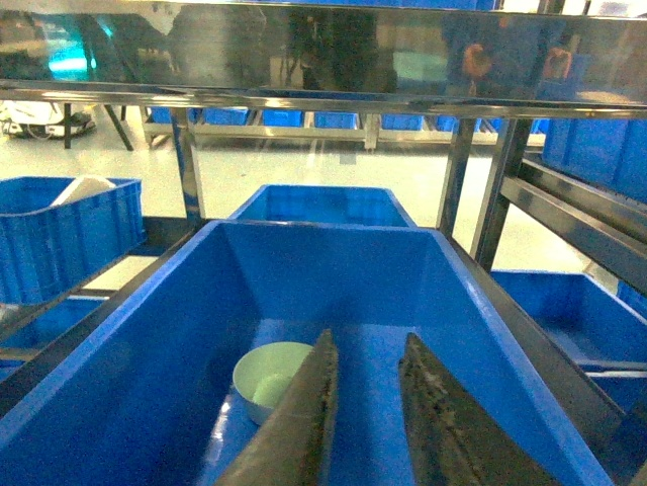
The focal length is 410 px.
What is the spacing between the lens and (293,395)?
7.5cm

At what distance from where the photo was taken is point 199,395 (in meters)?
0.499

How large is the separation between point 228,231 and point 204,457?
325 millimetres

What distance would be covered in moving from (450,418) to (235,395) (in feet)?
1.571

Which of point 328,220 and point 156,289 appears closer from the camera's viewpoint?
point 156,289

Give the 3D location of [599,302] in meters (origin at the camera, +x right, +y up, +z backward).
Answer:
(0.800, -0.151, -1.206)

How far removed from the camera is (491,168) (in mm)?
960

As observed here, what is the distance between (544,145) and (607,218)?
1.025 feet

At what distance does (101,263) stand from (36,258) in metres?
0.181

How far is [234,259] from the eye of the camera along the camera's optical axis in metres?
0.644

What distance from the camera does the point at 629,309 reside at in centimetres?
111.0

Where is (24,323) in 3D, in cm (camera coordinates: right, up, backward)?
(-55.8, -13.1, -73.0)

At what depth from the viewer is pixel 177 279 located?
0.458 metres

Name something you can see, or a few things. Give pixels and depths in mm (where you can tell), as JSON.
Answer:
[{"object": "bowl", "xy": [266, 380], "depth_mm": 518}, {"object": "steel shelf beam", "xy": [324, 101]}]

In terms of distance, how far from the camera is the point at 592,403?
1.523ft

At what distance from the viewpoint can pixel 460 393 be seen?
0.076 metres

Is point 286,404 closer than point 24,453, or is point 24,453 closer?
point 286,404
